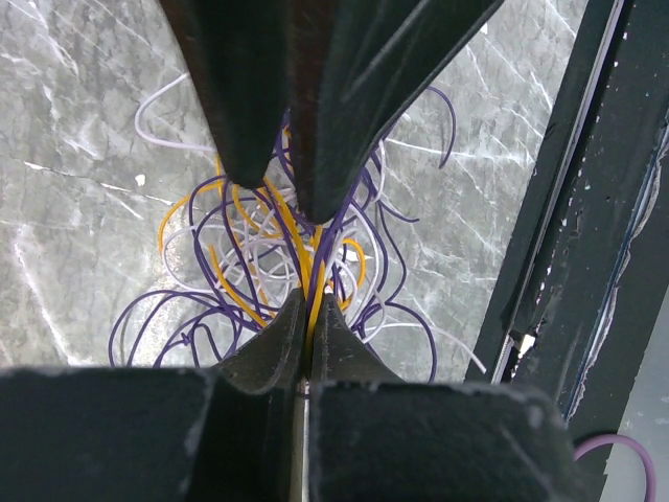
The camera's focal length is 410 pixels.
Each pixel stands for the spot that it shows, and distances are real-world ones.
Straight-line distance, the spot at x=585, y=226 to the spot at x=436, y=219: 12.6 cm.
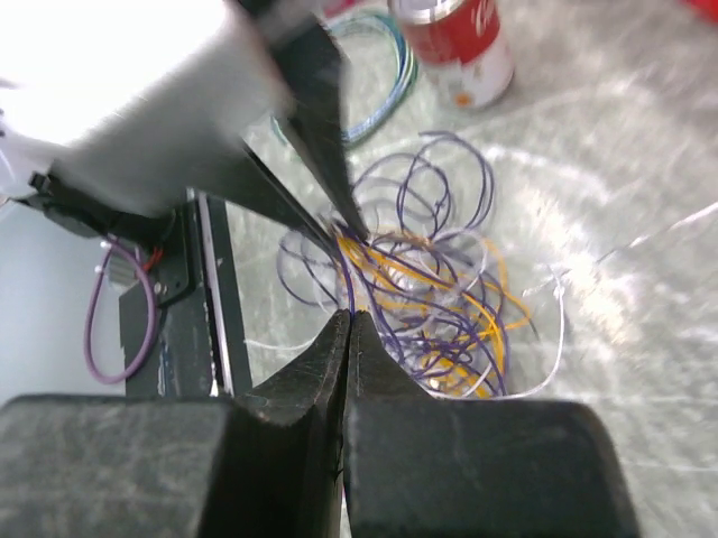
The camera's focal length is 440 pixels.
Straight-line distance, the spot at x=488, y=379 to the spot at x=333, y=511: 22.9 cm.
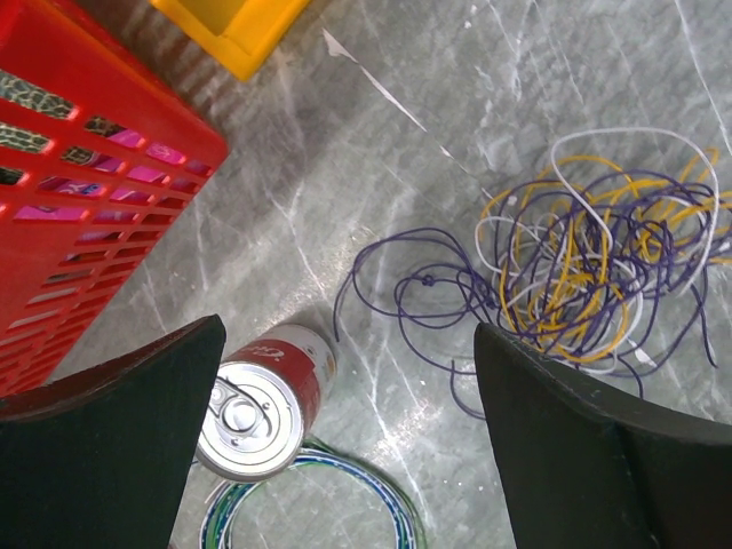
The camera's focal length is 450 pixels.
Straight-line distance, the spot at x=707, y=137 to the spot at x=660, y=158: 3.1 cm.
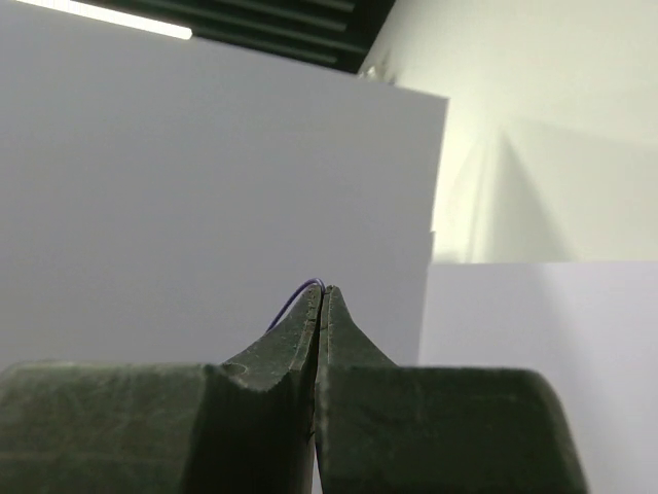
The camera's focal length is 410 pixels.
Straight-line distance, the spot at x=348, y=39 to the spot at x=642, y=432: 183.6 cm.
